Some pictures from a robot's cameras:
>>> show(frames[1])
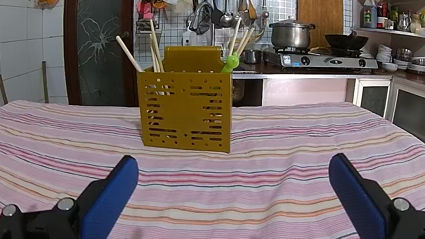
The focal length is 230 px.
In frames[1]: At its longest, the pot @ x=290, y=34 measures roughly 0.8 feet.
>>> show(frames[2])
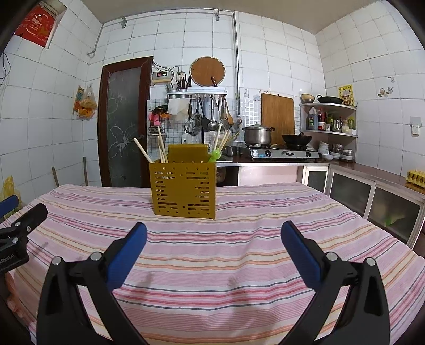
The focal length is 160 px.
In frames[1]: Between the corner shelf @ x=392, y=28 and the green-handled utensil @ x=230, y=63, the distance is 5.8 feet.
